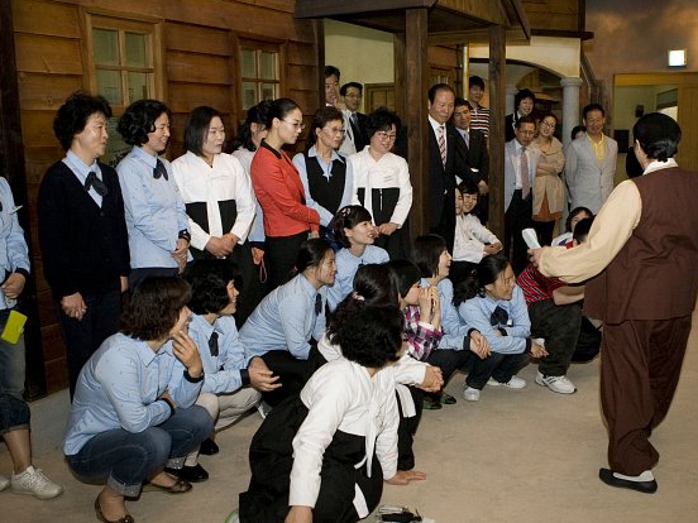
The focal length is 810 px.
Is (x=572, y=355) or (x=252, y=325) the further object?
(x=572, y=355)

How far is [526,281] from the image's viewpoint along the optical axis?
18.1 feet

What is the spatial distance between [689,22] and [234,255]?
14.2m

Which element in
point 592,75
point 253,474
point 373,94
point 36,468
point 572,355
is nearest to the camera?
point 253,474

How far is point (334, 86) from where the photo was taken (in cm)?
744

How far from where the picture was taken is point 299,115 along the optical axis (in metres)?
5.13

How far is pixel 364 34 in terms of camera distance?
11691 mm

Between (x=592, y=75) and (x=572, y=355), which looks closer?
(x=572, y=355)

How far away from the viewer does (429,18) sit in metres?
7.32

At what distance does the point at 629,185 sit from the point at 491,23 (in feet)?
14.8

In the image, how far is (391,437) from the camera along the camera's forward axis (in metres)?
3.53

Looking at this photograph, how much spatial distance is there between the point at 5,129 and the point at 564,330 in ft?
11.5

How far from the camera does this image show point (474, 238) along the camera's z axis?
252 inches

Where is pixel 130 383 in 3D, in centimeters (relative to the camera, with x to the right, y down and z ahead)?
(-85, 48, 319)

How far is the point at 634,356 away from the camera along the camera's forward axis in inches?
142

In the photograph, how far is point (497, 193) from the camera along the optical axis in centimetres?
756

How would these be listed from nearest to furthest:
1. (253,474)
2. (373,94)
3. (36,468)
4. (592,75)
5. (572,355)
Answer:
(253,474) < (36,468) < (572,355) < (373,94) < (592,75)

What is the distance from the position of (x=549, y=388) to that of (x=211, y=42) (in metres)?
3.43

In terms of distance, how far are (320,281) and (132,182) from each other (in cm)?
115

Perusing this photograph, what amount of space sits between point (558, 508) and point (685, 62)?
1503 cm

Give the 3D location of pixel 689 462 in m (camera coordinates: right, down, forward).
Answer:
(1.68, 1.00, 3.90)

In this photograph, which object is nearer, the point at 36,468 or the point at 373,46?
the point at 36,468

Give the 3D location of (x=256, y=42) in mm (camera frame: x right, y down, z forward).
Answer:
(-723, -1715, 6410)
